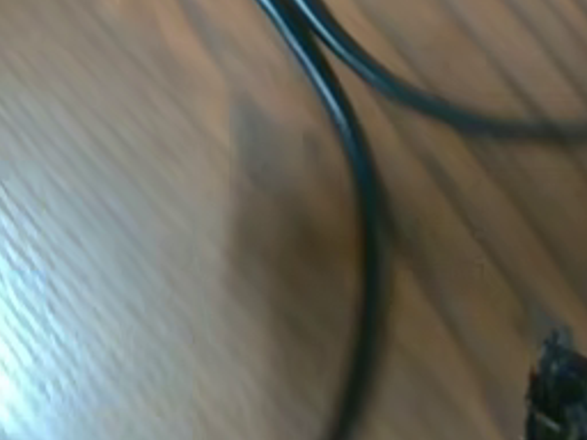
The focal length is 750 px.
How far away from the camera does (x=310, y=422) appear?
0.611ft

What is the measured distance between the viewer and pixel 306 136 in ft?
0.606

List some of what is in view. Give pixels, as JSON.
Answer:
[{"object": "black strand", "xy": [370, 221]}]

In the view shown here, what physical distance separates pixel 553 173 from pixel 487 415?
0.061 m

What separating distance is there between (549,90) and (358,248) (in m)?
0.060

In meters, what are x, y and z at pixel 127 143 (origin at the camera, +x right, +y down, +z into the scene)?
(-0.041, -0.019, 0.181)

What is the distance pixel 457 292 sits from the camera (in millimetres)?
189

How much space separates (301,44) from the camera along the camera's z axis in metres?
0.183

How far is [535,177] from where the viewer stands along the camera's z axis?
0.190m

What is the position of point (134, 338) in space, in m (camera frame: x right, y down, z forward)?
(-0.039, 0.029, 0.182)

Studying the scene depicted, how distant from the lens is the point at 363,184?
0.186 m

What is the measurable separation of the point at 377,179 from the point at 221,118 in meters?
0.041

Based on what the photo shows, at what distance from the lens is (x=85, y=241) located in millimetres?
180

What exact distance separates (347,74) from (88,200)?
0.071 meters

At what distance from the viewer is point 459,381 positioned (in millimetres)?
189
